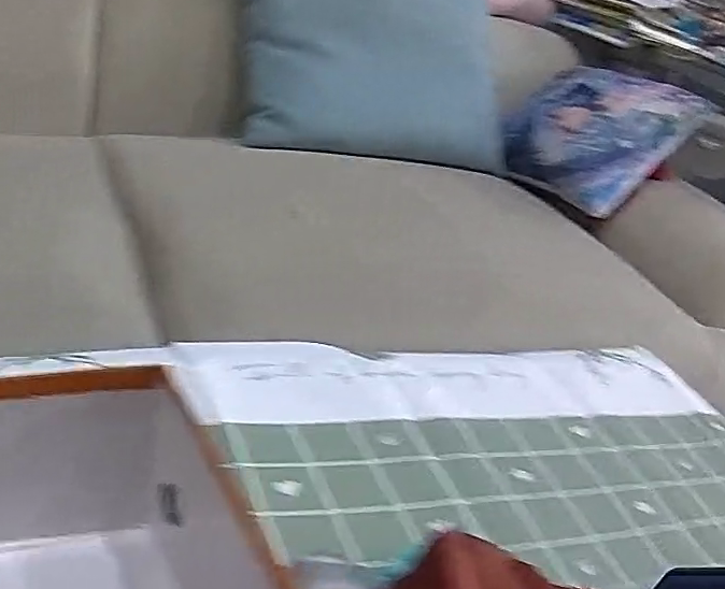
range to the spot at pixel (174, 458):
38 centimeters.
Distance (the spot at pixel (345, 521), the spot at pixel (567, 176)):
87 centimeters.
the spot at pixel (409, 44) range from camera:
122 centimeters.
3D distance between the spot at pixel (164, 132) and the spot at pixel (174, 458):
91 centimeters.
